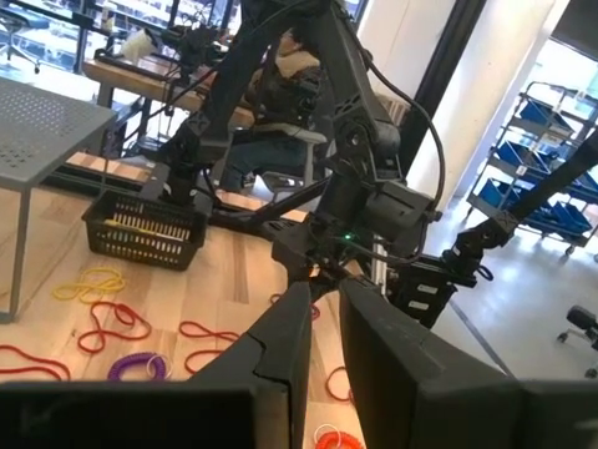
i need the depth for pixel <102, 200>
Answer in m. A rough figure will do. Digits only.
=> 0.6
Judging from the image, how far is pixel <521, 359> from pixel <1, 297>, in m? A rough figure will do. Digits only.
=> 2.7
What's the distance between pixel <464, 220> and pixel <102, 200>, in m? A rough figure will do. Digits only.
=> 4.3
